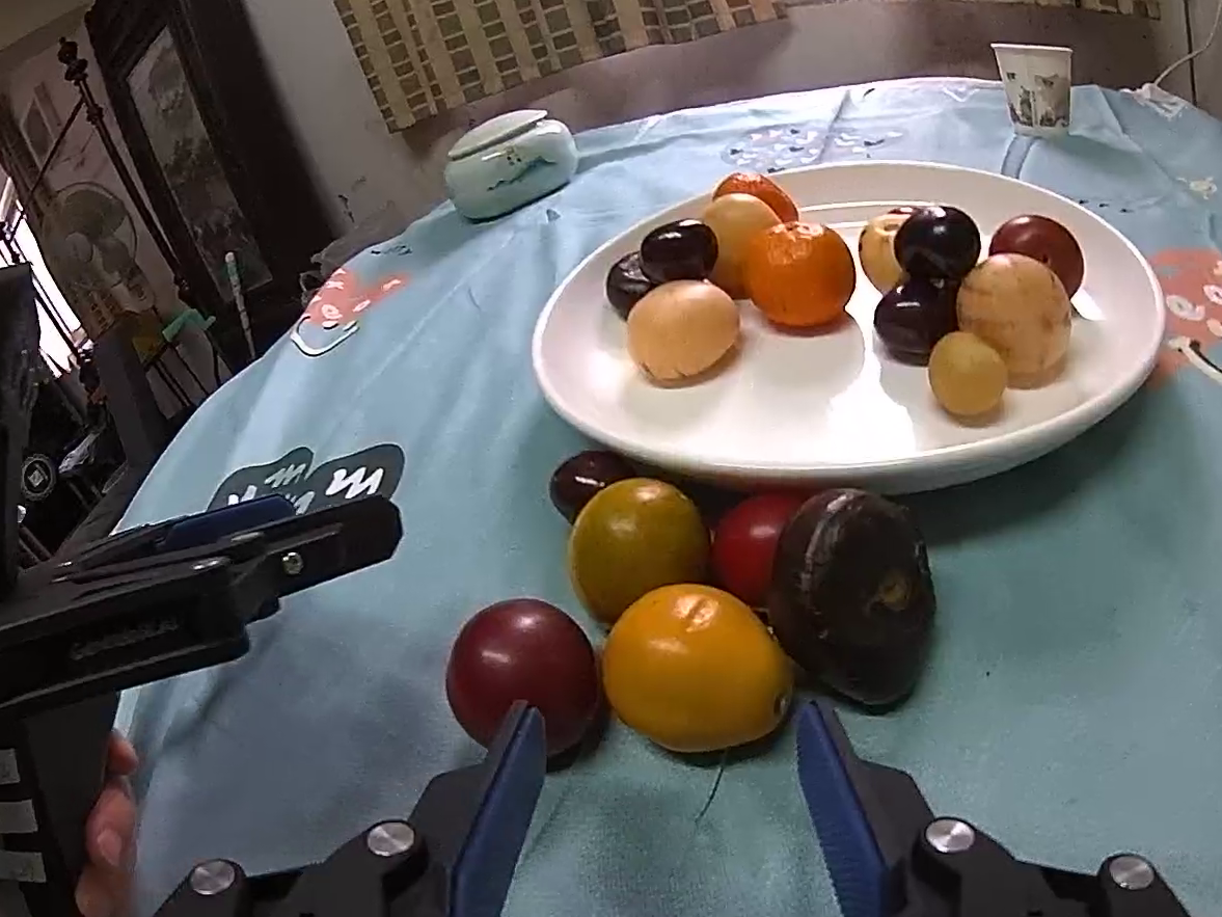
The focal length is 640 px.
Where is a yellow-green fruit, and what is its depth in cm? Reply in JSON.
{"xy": [635, 545], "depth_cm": 15.7}
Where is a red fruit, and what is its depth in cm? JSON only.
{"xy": [758, 545], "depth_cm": 15.3}
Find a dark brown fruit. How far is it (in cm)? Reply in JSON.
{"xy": [853, 595], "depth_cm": 13.2}
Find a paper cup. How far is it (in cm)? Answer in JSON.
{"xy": [1035, 90], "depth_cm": 35.3}
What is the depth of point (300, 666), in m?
0.208
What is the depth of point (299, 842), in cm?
15.6
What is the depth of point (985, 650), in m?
0.145
